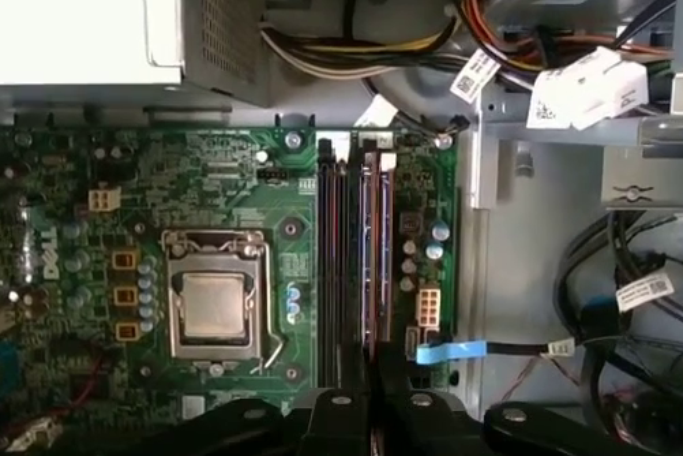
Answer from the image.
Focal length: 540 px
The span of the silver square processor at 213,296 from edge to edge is 3.1 cm.
